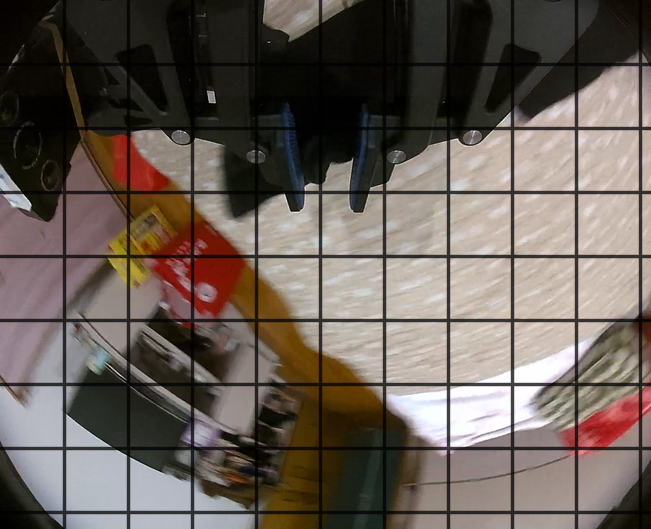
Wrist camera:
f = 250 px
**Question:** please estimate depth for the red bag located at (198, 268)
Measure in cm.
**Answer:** 93.3 cm

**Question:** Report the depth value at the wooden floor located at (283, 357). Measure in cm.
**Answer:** 176.5 cm

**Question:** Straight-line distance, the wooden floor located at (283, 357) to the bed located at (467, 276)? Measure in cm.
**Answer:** 170.9 cm

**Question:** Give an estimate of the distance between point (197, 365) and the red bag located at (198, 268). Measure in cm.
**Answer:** 56.1 cm

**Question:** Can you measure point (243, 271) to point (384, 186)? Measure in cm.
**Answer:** 109.7 cm

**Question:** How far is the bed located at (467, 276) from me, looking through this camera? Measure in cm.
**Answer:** 29.1 cm

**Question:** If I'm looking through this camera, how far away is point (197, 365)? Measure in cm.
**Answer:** 110.6 cm

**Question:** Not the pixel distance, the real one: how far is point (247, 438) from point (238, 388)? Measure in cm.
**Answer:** 43.0 cm

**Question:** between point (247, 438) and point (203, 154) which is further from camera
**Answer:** point (247, 438)

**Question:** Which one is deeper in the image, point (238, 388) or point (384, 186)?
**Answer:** point (238, 388)

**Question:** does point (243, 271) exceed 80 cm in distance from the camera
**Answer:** yes

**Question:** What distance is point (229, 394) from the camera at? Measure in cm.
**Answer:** 125.9 cm

